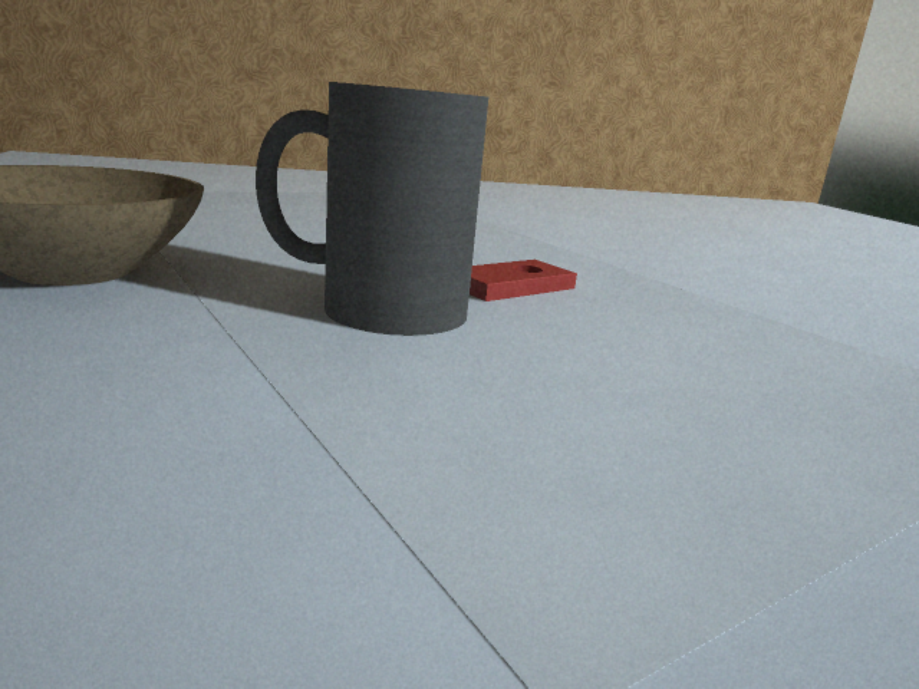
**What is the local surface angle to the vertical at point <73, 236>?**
34 deg

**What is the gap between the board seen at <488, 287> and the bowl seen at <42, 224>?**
5.3 inches

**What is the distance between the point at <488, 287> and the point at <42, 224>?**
8.1 inches

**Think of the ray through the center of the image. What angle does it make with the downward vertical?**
70 deg

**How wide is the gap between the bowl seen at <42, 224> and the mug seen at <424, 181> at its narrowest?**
1.3 inches

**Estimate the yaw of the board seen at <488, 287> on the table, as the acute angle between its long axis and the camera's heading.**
50 deg

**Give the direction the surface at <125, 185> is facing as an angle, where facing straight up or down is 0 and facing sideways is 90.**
64 deg

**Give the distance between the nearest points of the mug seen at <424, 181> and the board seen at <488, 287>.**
0.8 inches

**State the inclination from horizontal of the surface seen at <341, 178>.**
90 deg

